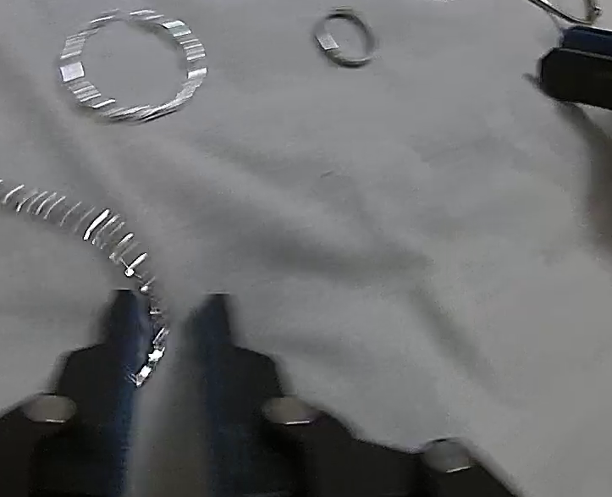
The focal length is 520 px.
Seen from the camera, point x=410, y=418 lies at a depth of 11.8 cm.
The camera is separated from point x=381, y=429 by 11.5 cm.
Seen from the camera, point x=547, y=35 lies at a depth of 19.8 cm.
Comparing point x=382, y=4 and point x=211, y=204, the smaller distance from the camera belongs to point x=211, y=204.
